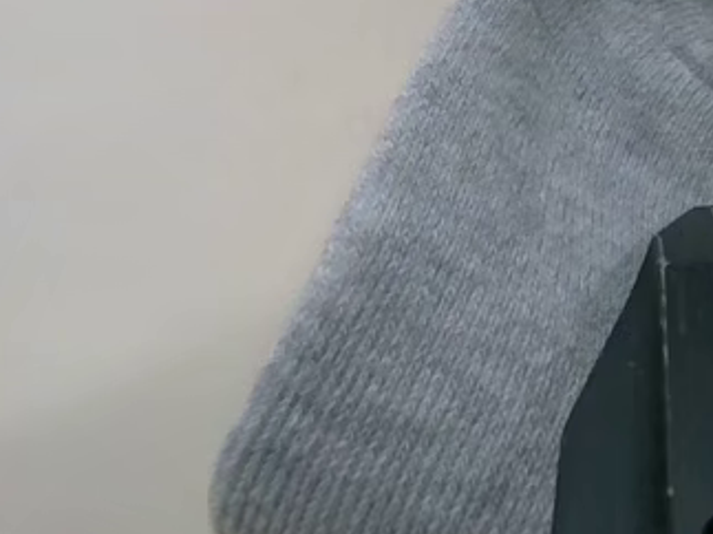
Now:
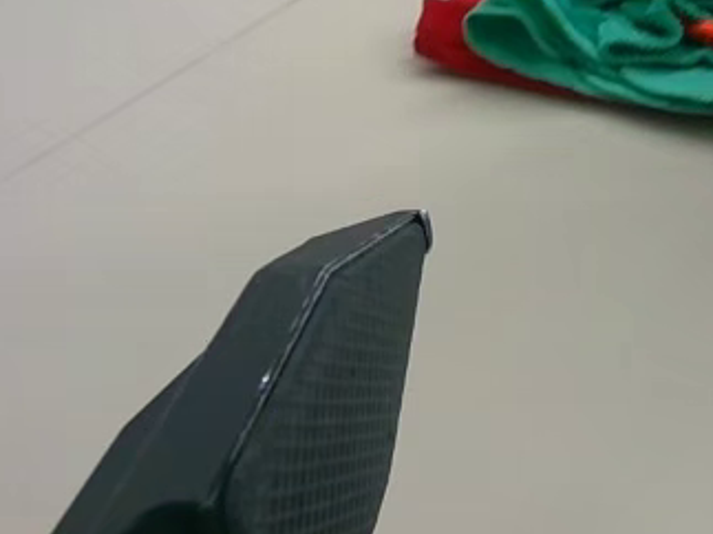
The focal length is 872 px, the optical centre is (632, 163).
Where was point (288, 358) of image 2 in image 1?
on the gripper
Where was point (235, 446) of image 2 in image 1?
on the gripper
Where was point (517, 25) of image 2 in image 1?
out of view
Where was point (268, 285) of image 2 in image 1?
on the gripper
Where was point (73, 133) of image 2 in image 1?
out of view
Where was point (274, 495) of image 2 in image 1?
on the gripper
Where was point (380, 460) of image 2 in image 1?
on the gripper
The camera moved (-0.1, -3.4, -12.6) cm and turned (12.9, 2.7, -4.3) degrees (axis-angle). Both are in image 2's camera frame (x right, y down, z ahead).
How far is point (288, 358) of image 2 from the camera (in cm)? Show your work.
Match in image 1: it moves with the camera, so can't triangulate
Depth by eye ≈ 6.5 cm
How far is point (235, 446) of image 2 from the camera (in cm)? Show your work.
Match in image 1: it moves with the camera, so can't triangulate
Depth by eye ≈ 5.8 cm
